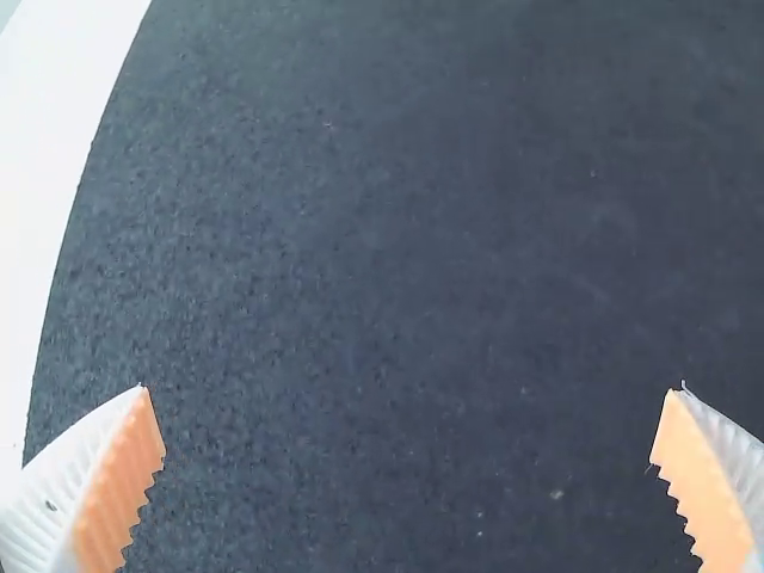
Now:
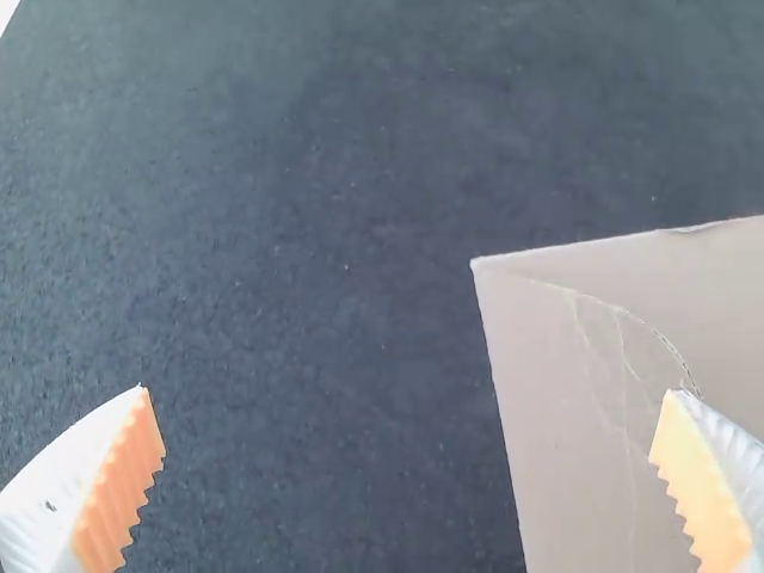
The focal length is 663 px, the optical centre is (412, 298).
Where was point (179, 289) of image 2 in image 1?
[417, 186]
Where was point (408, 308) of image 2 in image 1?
[657, 218]
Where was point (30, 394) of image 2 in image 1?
[232, 290]
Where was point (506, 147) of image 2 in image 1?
[731, 80]
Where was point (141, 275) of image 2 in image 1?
[372, 170]
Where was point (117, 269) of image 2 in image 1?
[344, 164]
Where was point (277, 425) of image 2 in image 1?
[526, 326]
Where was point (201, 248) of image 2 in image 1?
[440, 147]
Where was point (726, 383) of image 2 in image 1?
out of view
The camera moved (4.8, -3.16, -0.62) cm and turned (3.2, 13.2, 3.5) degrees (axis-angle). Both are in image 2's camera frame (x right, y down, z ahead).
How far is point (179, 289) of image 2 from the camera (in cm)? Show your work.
Same point in image 1: (417, 186)
Lens distortion: too large to triangulate
Depth ~ 33.4 cm
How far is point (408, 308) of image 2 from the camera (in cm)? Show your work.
Same point in image 1: (657, 218)
Lens distortion: too large to triangulate
Depth ~ 33.1 cm
